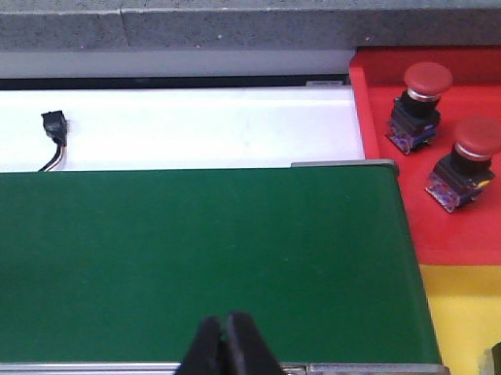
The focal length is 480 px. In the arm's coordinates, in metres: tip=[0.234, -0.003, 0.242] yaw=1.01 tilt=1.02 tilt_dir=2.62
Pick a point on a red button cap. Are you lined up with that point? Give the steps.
Red button cap: pixel (427, 78)
Where the gripper would land if lowered straight down: below the image
Error right in the image ≈ 0.153 m
Error up in the image ≈ 0.284 m
Image right, in the arm's axes = (cos(yaw), sin(yaw)) = (cos(1.01), sin(1.01)) = (0.532, 0.847)
Image up, in the arm's axes = (-sin(yaw), cos(yaw)) = (-0.847, 0.532)
Move = error right * image right + error up * image up = 0.153 * (0.532, 0.847) + 0.284 * (-0.847, 0.532) = (-0.159, 0.281) m
Target = tip + move = (0.234, -0.003) + (-0.159, 0.281) = (0.075, 0.278) m
Distance to move = sqrt((-0.159)^2 + 0.281^2) = 0.323 m
Lined up (within 0.02 m)? 0.323 >= 0.02, so no
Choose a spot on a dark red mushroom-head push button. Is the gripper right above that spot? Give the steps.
Dark red mushroom-head push button: pixel (414, 117)
Where the gripper would land if lowered straight down: below the image
Error right in the image ≈ 0.150 m
Error up in the image ≈ 0.278 m
Image right, in the arm's axes = (cos(yaw), sin(yaw)) = (cos(1.01), sin(1.01)) = (0.532, 0.847)
Image up, in the arm's axes = (-sin(yaw), cos(yaw)) = (-0.847, 0.532)
Move = error right * image right + error up * image up = 0.150 * (0.532, 0.847) + 0.278 * (-0.847, 0.532) = (-0.156, 0.275) m
Target = tip + move = (0.234, -0.003) + (-0.156, 0.275) = (0.078, 0.272) m
Distance to move = sqrt((-0.156)^2 + 0.275^2) = 0.316 m
Lined up (within 0.02 m)? 0.316 >= 0.02, so no
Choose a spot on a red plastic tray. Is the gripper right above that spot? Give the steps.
Red plastic tray: pixel (492, 230)
Where the gripper would land if lowered straight down: below the image
Error right in the image ≈ 0.198 m
Error up in the image ≈ 0.186 m
Image right, in the arm's axes = (cos(yaw), sin(yaw)) = (cos(1.01), sin(1.01)) = (0.532, 0.847)
Image up, in the arm's axes = (-sin(yaw), cos(yaw)) = (-0.847, 0.532)
Move = error right * image right + error up * image up = 0.198 * (0.532, 0.847) + 0.186 * (-0.847, 0.532) = (-0.052, 0.267) m
Target = tip + move = (0.234, -0.003) + (-0.052, 0.267) = (0.182, 0.264) m
Distance to move = sqrt((-0.052)^2 + 0.267^2) = 0.272 m
Lined up (within 0.02 m)? 0.272 >= 0.02, so no
